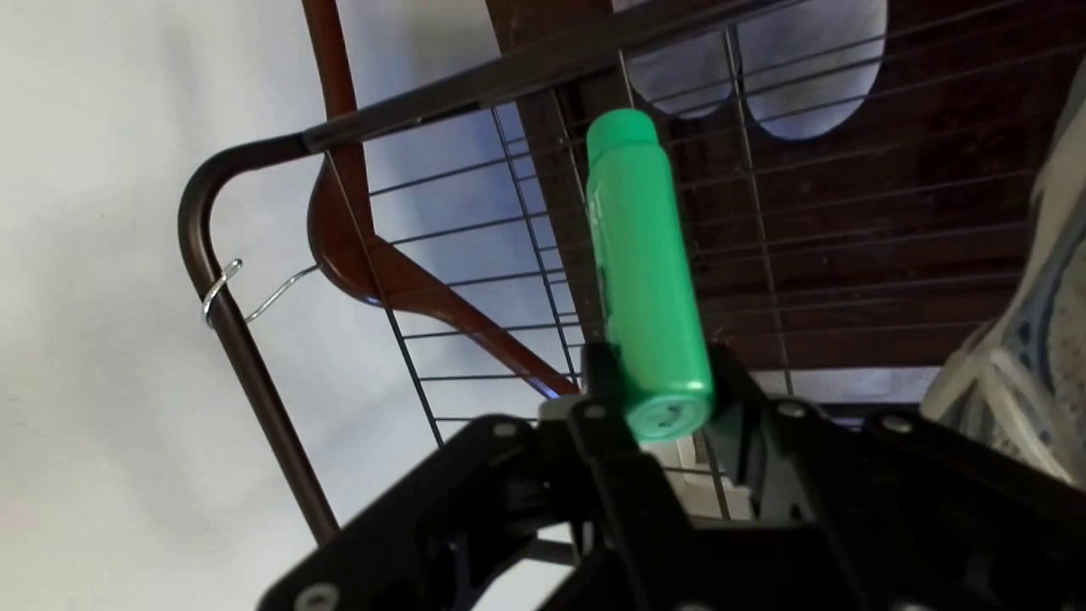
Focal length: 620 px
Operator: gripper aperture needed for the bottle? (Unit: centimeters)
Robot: Just about 2.4 centimeters.
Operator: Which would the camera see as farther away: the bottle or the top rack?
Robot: The top rack lies farther out.
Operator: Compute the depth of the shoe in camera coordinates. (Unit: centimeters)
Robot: Estimated at 18.0 centimeters.
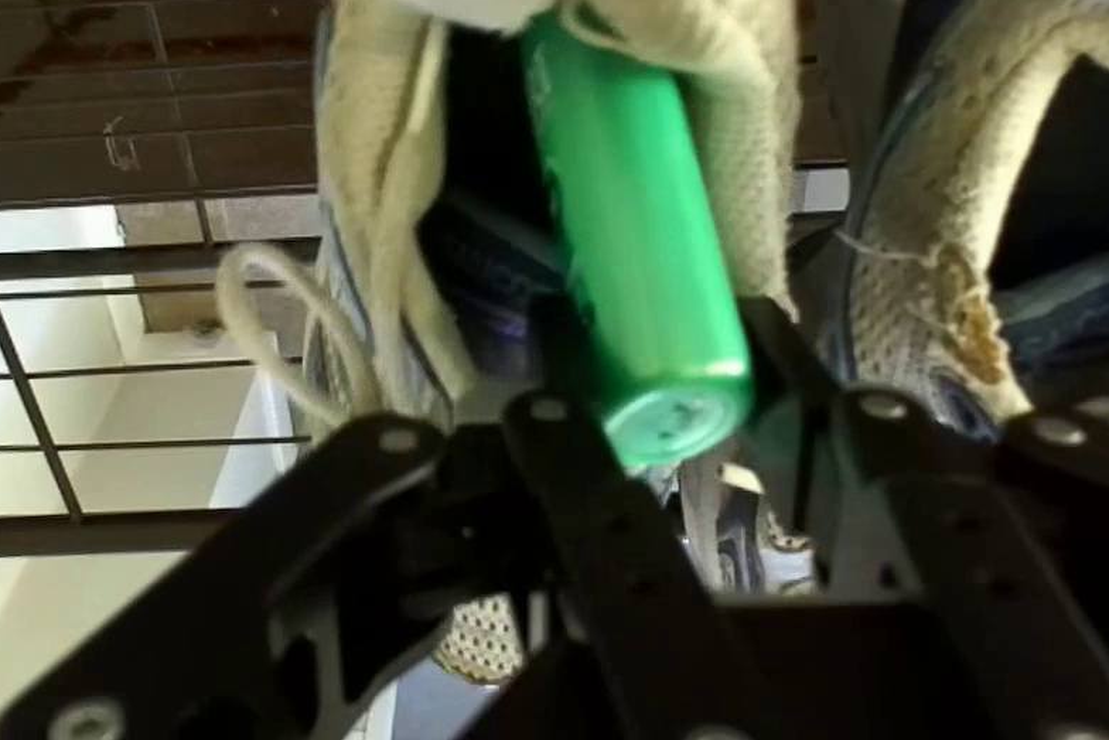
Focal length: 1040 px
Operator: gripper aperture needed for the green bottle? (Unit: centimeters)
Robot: Just about 2.2 centimeters.
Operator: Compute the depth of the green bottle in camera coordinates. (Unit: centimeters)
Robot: Estimated at 15.2 centimeters.
